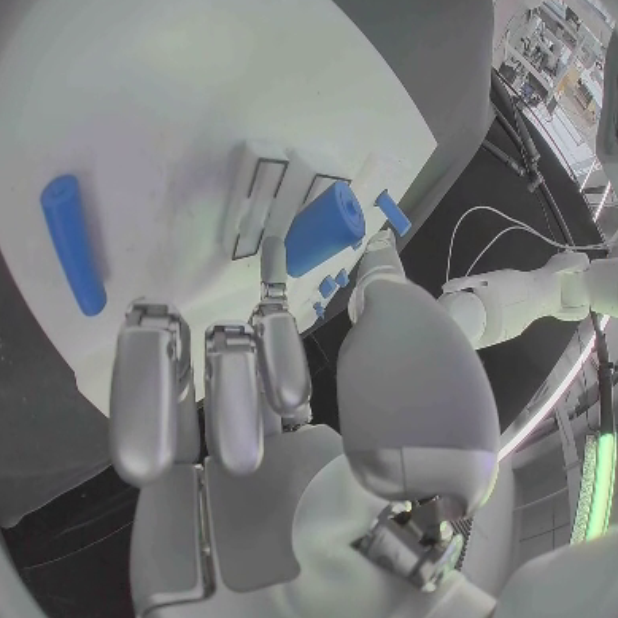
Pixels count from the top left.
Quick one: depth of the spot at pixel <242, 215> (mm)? About 106 millimetres.
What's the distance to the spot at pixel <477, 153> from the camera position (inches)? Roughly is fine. About 18 inches.
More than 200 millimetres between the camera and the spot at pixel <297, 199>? Nope.
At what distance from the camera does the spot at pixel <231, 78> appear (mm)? About 62 millimetres.
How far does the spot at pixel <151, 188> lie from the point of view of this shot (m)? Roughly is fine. About 0.07 metres.
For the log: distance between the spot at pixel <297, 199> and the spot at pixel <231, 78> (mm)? About 66 millimetres.
